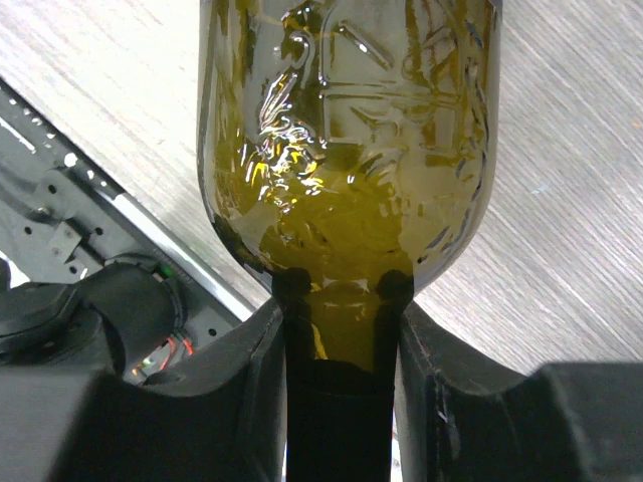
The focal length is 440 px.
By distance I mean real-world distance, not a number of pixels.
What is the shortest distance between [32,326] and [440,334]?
16.9 cm

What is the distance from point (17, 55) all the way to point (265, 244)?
0.275 meters

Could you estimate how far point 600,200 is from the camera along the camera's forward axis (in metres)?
0.220

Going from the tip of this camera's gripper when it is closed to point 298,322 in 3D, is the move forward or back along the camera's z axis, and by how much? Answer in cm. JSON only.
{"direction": "back", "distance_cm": 4.1}

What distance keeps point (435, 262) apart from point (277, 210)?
4.1 cm

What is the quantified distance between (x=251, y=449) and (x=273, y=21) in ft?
0.291

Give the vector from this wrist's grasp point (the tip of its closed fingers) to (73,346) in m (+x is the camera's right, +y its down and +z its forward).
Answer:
(-0.109, 0.024, 0.037)

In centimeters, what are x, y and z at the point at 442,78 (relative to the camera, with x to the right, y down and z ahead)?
(2.7, -3.6, 9.6)

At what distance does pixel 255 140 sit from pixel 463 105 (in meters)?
0.049

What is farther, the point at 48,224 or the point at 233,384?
the point at 48,224

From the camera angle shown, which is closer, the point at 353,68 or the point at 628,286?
the point at 353,68

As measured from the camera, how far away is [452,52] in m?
0.095

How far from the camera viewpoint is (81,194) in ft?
0.964

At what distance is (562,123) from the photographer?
214mm

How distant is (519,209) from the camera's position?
0.233m

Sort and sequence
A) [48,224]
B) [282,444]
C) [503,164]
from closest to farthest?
[282,444], [503,164], [48,224]

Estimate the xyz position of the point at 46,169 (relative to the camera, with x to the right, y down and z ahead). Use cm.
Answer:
(-18.3, -4.8, 30.2)

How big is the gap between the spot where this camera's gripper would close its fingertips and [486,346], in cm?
15.4

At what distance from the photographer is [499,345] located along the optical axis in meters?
0.259

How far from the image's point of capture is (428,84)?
9.4 centimetres

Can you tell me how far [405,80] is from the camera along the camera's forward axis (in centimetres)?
9.3

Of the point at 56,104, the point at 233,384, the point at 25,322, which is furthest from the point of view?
the point at 56,104

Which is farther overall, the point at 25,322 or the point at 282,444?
the point at 25,322

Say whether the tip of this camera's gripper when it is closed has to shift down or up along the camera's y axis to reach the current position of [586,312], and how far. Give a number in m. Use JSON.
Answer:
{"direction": "down", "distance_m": 0.022}

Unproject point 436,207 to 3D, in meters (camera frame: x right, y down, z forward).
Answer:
(0.027, -0.008, 0.099)

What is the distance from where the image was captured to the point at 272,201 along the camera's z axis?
9.9cm

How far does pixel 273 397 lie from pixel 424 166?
0.065 meters
